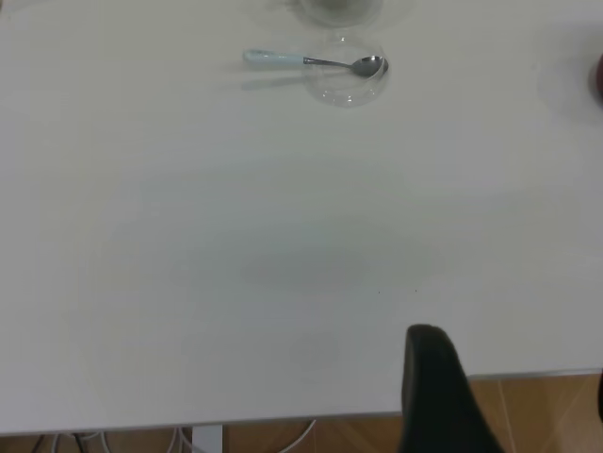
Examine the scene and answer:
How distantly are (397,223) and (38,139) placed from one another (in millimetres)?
350

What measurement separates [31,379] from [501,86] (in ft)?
1.643

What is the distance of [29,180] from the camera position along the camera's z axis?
53.8 centimetres

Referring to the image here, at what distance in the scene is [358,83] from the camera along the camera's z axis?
582 millimetres

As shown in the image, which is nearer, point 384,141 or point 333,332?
point 333,332

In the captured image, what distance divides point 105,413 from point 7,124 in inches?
11.96

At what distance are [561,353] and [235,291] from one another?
26.9 centimetres

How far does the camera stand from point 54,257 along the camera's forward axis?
505mm

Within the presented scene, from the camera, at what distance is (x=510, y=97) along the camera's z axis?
1.878 feet

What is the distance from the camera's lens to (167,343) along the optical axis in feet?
1.545

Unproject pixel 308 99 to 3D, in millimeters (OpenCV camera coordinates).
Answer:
(1, -133, 575)

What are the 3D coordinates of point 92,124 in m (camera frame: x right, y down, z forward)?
(-0.209, -0.106, 0.564)

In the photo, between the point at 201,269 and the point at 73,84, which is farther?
the point at 73,84

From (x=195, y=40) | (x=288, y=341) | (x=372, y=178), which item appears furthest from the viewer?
(x=195, y=40)

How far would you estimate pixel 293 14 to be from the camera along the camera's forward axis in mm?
623

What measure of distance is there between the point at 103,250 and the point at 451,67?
38.2 cm

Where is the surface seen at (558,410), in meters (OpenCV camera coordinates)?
(0.544, 0.384, 1.267)

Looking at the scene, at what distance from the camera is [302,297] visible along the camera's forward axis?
1.595 feet

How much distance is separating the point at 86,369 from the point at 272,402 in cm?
15.1

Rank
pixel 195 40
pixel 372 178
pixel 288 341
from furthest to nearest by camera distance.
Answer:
1. pixel 195 40
2. pixel 372 178
3. pixel 288 341

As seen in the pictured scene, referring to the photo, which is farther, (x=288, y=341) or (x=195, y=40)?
(x=195, y=40)

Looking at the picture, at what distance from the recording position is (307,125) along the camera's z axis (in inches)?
22.12

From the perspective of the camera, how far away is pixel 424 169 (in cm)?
53.8
